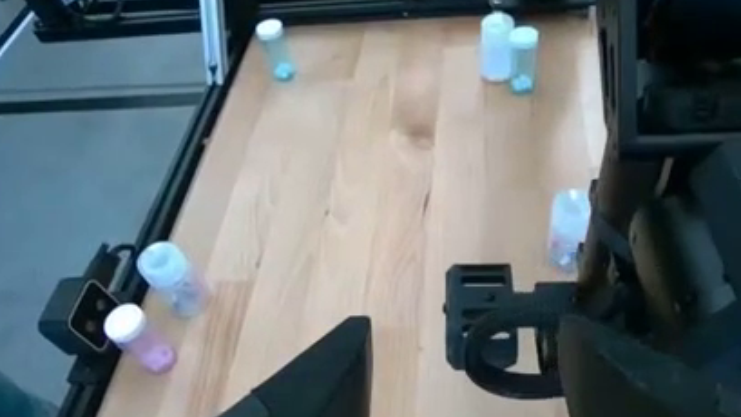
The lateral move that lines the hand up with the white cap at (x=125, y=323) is 0.217 metres to the left.
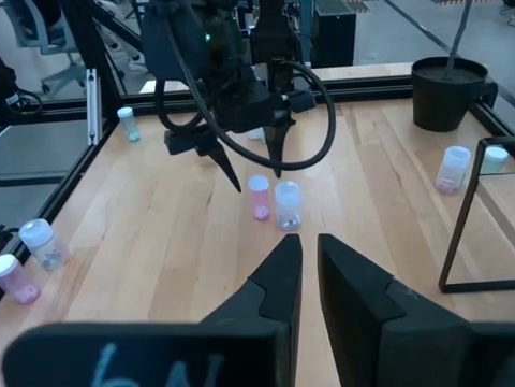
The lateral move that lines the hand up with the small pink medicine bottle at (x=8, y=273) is 0.301 metres to the left.
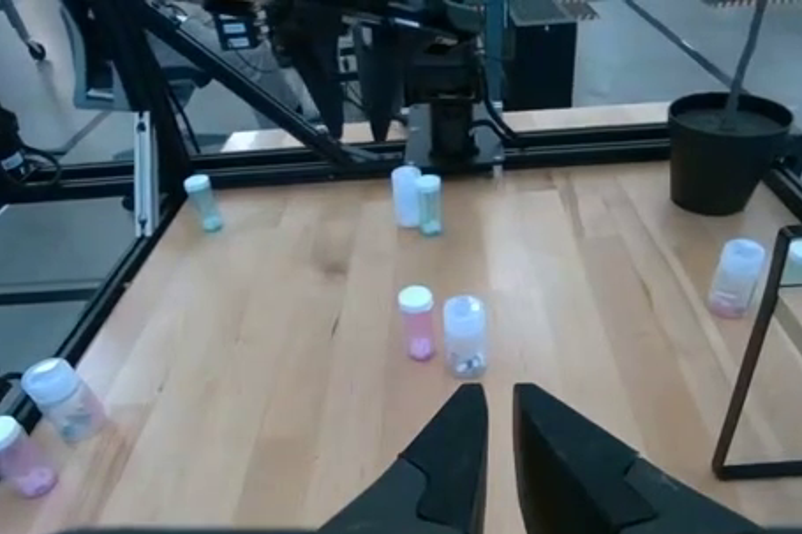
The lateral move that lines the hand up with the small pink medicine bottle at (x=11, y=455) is 0.301 metres to the left.
